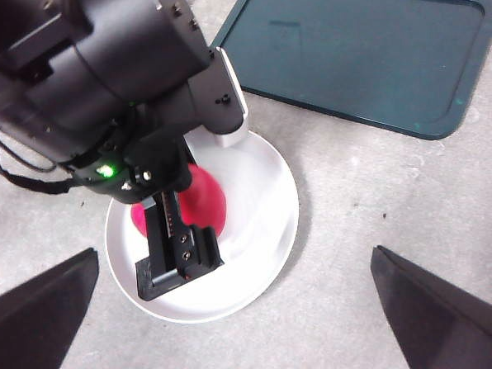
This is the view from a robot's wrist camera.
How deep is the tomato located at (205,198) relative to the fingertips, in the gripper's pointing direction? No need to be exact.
Around 17 cm forward.

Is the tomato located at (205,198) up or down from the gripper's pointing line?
In the gripper's frame, the vertical direction toward the tomato located at (205,198) is down.

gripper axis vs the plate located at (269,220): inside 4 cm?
No

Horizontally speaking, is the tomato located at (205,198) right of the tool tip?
No

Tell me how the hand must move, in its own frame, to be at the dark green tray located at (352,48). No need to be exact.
12 cm to the right, 5 cm up and 30 cm forward in the gripper frame.

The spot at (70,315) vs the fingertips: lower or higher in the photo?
The spot at (70,315) is lower in the photo.

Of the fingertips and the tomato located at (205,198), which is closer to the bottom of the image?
The fingertips are nearer the bottom of the image than the tomato located at (205,198).

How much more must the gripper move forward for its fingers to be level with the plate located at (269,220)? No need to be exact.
18 cm in the pointing direction.

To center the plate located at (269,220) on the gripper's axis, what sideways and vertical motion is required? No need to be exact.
Aligning the claw with the plate located at (269,220) in the gripper frame takes 3 cm to the right and 9 cm down.

